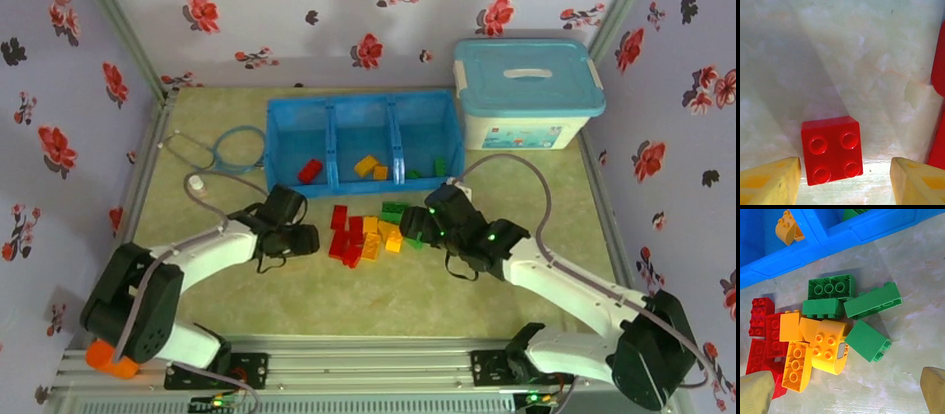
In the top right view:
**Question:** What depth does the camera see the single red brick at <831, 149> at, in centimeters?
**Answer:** Roughly 9.0 centimeters.

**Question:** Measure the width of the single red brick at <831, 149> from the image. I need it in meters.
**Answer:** Approximately 0.031 meters.

